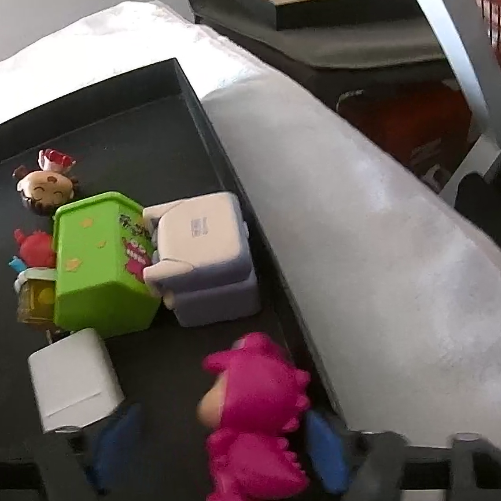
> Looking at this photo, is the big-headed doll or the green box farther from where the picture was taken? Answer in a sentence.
Out of the big-headed doll and the green box, the one further from the camera is the big-headed doll.
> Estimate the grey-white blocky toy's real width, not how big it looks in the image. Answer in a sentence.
The breadth of the grey-white blocky toy is about 4.1cm.
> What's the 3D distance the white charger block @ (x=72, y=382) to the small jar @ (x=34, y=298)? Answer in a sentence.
Taking depth into account, the white charger block and the small jar are 5.0cm apart.
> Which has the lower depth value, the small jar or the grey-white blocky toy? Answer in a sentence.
Between the small jar and the grey-white blocky toy, the one closer to the camera is the grey-white blocky toy.
